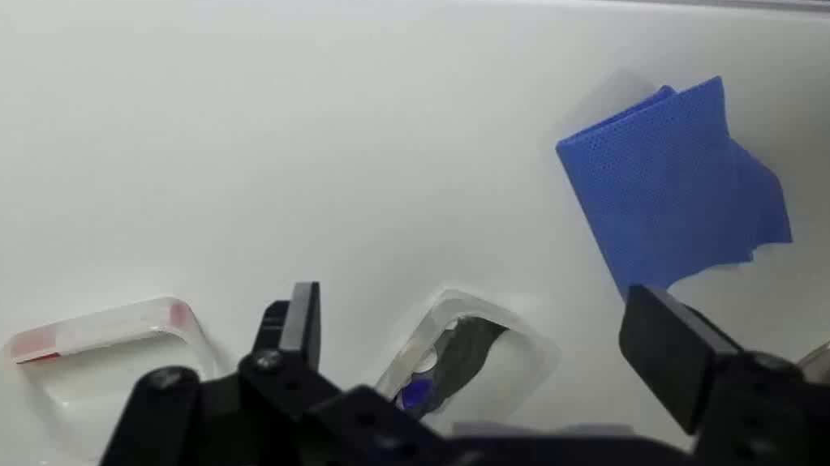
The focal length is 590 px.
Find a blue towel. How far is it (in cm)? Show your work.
Location: (679, 196)
Endpoints: (589, 225), (749, 154)
Apparent span = sqrt((749 - 589)^2 + (225 - 154)^2) = 175 px
True span ≈ 12.6 cm
Depth = focal length * true span / apparent span = 590 * 12.6 / 175 = 42.5 cm
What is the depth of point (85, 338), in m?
0.456
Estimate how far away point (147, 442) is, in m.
0.094
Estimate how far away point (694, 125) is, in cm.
41.3
